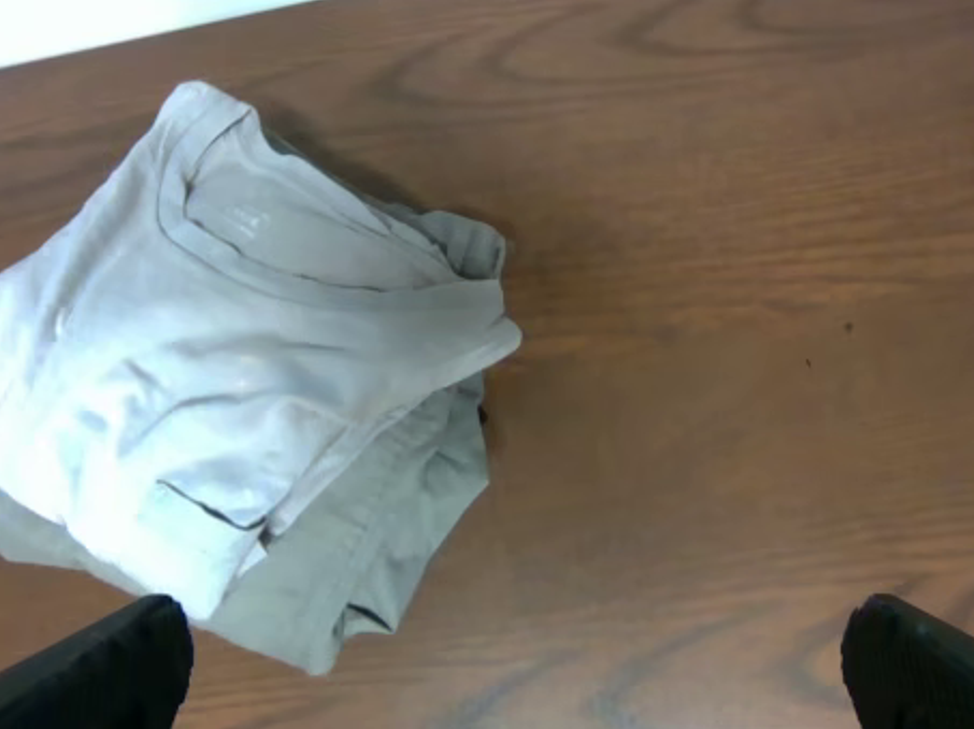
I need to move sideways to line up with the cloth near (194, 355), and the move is 14 cm to the left.
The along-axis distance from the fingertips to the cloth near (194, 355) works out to 21 cm.
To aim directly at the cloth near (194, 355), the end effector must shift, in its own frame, down.
